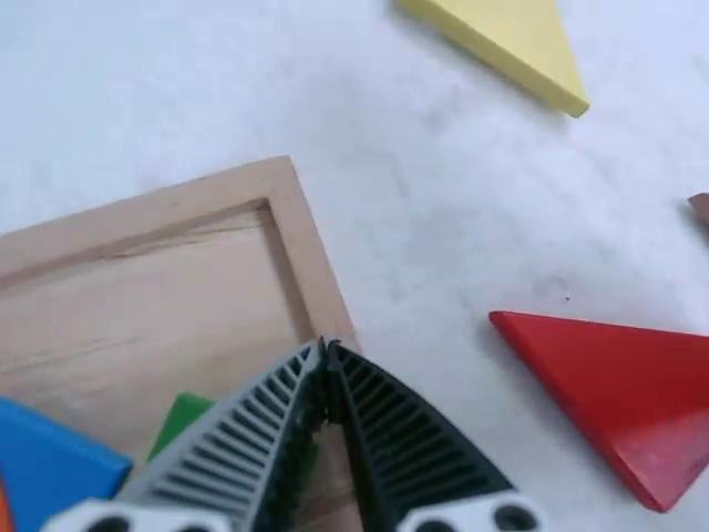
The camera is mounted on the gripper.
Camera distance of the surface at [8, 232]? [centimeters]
12.7cm.
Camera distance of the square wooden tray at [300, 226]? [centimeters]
13.7cm.
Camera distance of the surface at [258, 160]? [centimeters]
14.1cm.
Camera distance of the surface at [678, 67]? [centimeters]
17.0cm.
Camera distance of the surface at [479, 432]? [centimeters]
13.6cm.
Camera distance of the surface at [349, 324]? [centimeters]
13.5cm.
